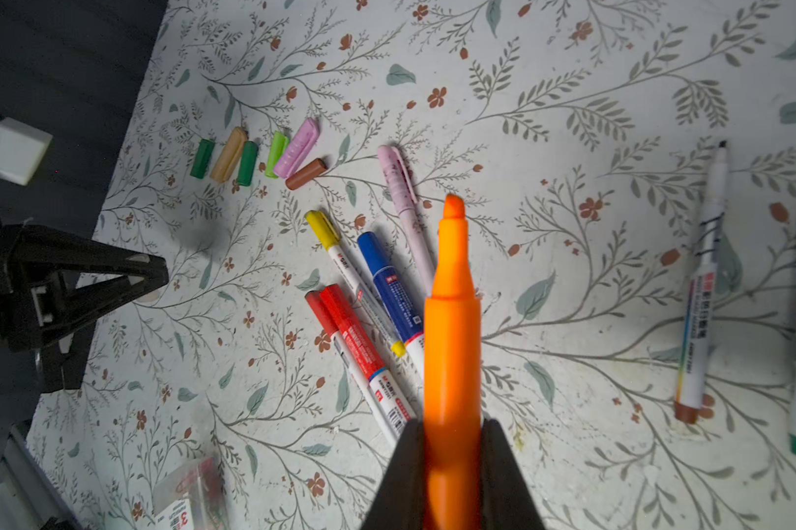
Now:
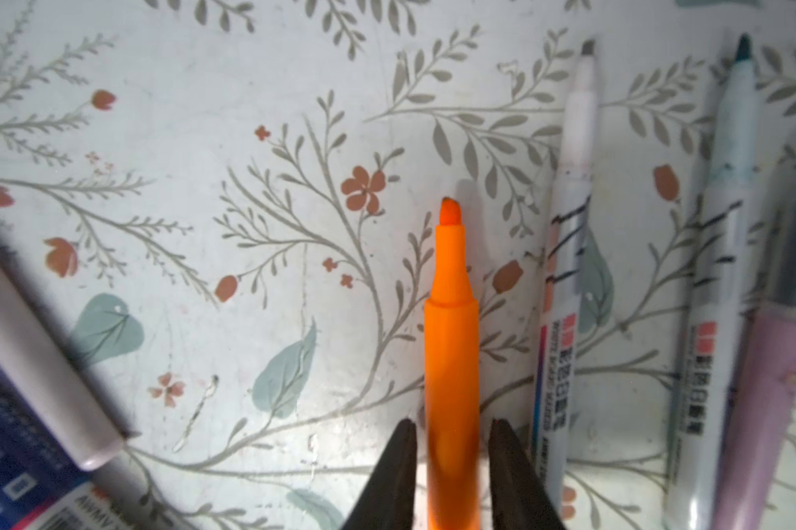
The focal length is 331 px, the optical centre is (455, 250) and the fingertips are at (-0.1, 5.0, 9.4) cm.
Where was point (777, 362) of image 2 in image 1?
out of view
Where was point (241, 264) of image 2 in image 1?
[523, 239]
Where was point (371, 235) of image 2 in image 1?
[592, 230]
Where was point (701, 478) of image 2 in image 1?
out of view
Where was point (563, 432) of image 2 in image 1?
[704, 341]
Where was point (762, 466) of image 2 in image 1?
out of view
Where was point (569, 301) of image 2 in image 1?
[708, 265]
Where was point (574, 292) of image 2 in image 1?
[712, 260]
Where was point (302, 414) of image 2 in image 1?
[540, 319]
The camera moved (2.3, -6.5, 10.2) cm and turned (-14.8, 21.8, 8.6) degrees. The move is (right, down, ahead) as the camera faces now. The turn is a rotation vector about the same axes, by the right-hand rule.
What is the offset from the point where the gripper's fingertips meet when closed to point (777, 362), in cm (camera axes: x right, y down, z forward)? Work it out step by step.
Match in image 1: out of view, so can't triangulate
Depth by eye ≈ 8.5 cm
Right of the camera ≈ 8.3 cm
Down from the camera ≈ 2.7 cm
Offset = (right, down, depth) - fingertips = (8.3, 2.7, 8.5) - (-0.1, 5.0, 9.4) = (8.4, -2.3, -0.9) cm
Between the fingers? no
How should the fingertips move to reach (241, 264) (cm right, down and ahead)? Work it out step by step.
Match in image 1: (523, 239)
Lens distortion: small
With the camera's turn undone = (523, 239) rotated by (14.8, -21.8, -8.6) degrees = (386, 149)
Disparity in x = 386 - 241 = 145 px
Pixels from centre = 386 - 455 = -69 px
Depth = (focal length * move right - pixels from centre * move ahead) / disparity = (331 * 2.3 - (-69) * 10.2) / 145 = (761.3 - (-703.8)) / 145 = 1465.1 / 145 = 10.1 cm
Right of the camera = (x - centre x) * depth / focal length = (241 - 455) * 10.1 / 331 = -6.5 cm
Down from the camera = (y - centre y) * depth / focal length = (264 - 250) * 10.1 / 331 = 0.4 cm
Offset = (right, down, depth) - fingertips = (-6.5, 0.4, 10.1) - (-0.1, 5.0, 9.4) = (-6.4, -4.6, 0.7) cm
Between the fingers? no
